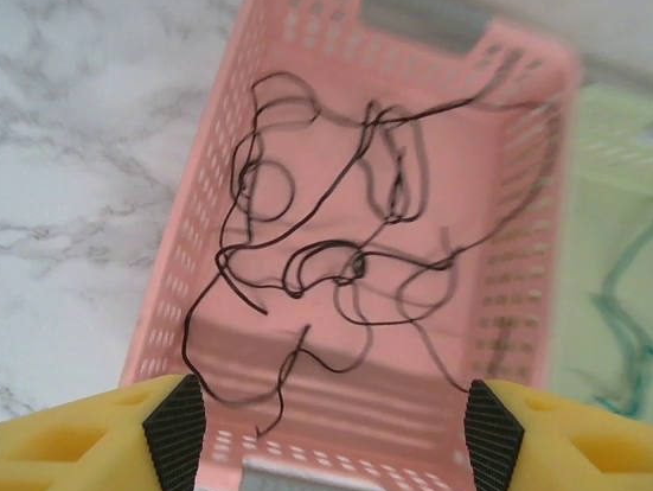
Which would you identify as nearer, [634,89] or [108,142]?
[108,142]

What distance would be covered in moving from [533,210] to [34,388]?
330 mm

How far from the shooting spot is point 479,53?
0.306m

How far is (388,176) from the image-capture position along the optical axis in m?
0.341

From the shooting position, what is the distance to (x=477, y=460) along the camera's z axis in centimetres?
8.9

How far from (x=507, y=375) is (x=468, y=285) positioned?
80 millimetres

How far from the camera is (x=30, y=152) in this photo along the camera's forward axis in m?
0.308

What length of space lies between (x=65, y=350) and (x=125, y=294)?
4.8 cm

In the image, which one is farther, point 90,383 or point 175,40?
point 175,40

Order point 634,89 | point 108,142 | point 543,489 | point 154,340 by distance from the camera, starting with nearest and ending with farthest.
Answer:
point 543,489 < point 154,340 < point 108,142 < point 634,89

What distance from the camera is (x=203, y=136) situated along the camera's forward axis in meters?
0.241

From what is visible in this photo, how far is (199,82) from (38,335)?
0.660 feet

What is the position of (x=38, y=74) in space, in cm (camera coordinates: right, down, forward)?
(-19.8, -11.7, 31.9)

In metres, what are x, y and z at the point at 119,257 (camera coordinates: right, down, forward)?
(-0.136, 0.008, 0.303)

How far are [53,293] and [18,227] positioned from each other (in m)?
0.049

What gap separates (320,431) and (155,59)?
0.283m

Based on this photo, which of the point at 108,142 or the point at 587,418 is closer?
the point at 587,418

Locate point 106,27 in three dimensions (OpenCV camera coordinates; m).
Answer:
(-0.158, -0.156, 0.334)

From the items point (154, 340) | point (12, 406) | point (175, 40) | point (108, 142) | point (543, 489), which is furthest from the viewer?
point (175, 40)

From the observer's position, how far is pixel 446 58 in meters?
0.317

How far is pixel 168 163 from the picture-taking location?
321mm

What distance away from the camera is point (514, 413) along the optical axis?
0.243ft

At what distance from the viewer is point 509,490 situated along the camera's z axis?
73 mm
